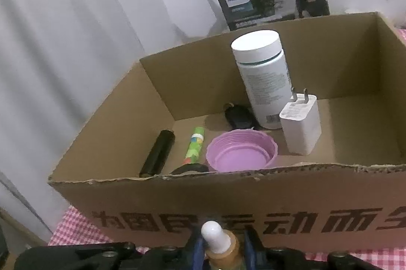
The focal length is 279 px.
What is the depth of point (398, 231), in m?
0.154
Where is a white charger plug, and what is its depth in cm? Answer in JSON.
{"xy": [301, 128], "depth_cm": 24.2}
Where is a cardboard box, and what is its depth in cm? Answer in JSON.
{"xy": [264, 217], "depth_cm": 16.3}
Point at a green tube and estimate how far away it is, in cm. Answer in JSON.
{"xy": [195, 147], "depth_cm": 31.1}
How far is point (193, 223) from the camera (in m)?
0.186
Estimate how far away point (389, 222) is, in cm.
14.7
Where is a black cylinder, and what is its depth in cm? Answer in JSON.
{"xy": [158, 158], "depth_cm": 31.6}
